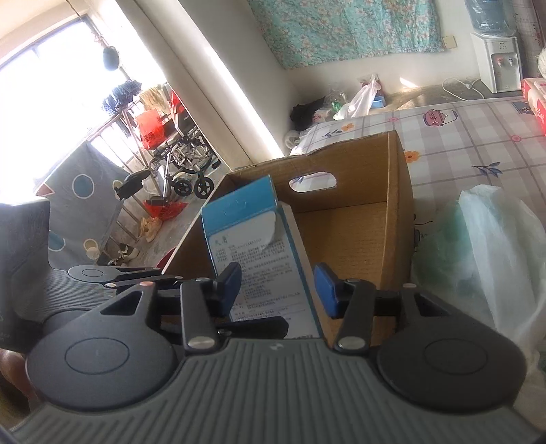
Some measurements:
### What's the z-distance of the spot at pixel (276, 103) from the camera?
181.6 cm.

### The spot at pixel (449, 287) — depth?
17.8 cm.

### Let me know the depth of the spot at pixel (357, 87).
180.0 cm.

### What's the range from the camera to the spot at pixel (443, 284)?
18.5 cm.

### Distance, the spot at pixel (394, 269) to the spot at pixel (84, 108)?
287.2 cm.

